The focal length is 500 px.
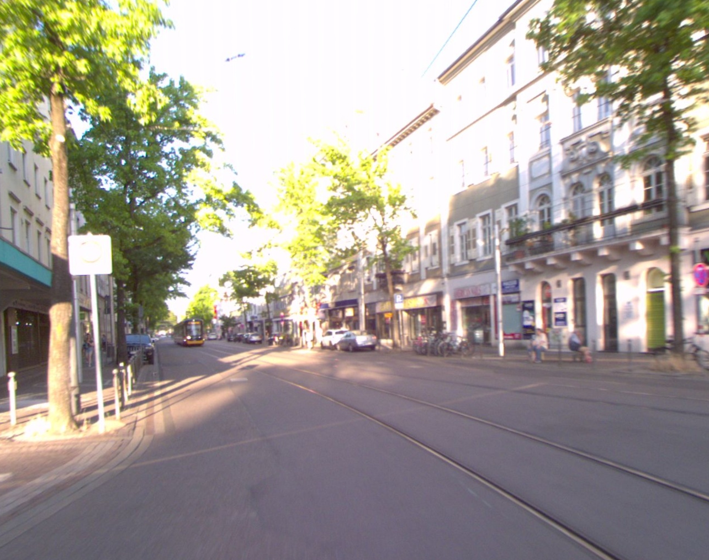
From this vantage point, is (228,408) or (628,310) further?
(628,310)

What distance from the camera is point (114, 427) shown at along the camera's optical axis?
9137mm

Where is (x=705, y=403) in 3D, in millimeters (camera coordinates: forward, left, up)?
(9265, -6703, -2366)

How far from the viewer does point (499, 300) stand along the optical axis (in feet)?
74.2

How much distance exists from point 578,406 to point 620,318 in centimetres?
1271

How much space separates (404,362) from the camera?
22.2m

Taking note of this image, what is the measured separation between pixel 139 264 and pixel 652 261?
121ft

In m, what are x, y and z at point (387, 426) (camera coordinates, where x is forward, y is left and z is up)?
(8.29, -0.59, -2.50)

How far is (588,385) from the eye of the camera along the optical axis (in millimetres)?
12868

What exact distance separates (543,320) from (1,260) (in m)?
21.7

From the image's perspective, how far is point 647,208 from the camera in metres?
18.0

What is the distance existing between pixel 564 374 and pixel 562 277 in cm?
858

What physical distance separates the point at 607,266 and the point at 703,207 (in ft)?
14.0

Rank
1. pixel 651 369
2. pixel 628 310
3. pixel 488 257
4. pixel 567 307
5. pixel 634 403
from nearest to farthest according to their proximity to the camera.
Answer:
pixel 634 403 → pixel 651 369 → pixel 628 310 → pixel 567 307 → pixel 488 257

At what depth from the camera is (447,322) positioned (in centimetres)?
3198

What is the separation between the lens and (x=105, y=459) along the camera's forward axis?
268 inches

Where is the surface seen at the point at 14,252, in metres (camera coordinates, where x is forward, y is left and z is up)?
(13.60, 8.97, 0.67)

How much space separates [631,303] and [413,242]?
730 inches

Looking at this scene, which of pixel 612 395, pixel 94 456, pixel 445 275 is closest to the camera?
pixel 94 456

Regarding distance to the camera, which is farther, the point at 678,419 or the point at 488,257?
the point at 488,257

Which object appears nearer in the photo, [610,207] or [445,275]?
[610,207]

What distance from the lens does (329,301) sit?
178ft

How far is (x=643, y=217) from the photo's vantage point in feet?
64.5
